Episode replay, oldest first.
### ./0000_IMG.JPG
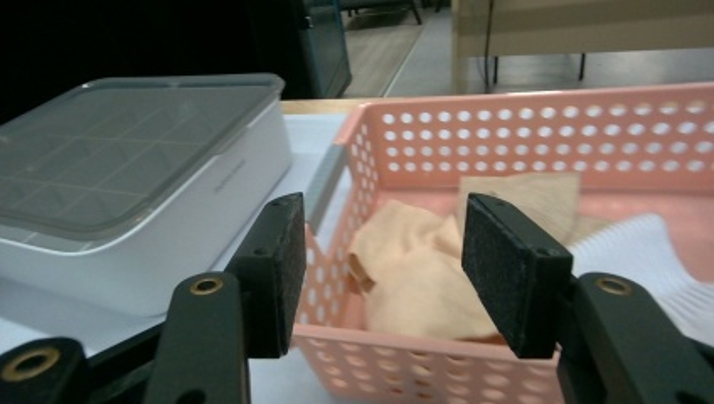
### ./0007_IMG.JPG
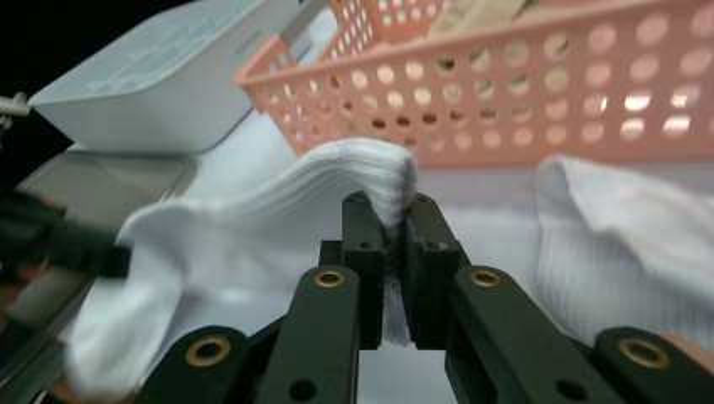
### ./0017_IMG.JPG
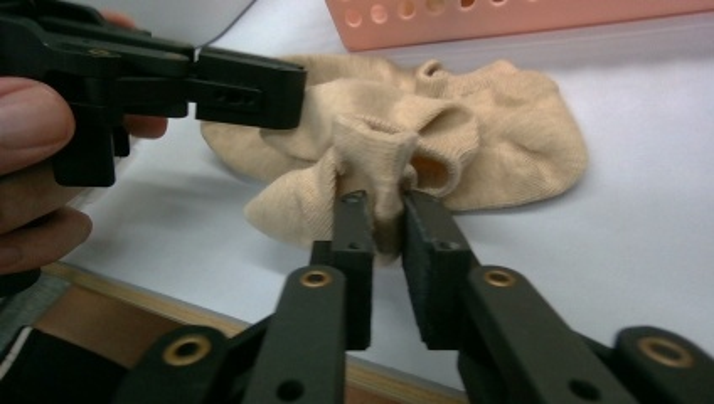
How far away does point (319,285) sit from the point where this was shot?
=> About 66 millimetres.
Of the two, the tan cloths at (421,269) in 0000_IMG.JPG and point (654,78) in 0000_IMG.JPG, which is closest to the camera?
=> Should be the tan cloths at (421,269) in 0000_IMG.JPG.
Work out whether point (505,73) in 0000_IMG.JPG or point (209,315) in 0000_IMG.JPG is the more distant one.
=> Point (505,73) in 0000_IMG.JPG is further.
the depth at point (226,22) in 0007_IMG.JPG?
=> Estimated at 499 millimetres.
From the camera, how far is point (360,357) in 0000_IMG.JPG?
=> I'd say 159 millimetres.
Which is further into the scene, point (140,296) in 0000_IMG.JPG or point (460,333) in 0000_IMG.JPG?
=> Point (140,296) in 0000_IMG.JPG, by depth.
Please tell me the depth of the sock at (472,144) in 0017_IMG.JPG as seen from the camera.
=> Approximately 113 millimetres.
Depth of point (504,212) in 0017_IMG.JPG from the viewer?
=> Roughly 127 millimetres.
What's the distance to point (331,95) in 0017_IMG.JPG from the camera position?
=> 125 millimetres.
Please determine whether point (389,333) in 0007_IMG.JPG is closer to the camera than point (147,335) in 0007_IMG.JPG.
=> Yes.
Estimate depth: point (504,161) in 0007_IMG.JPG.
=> Somewhere near 199 millimetres.
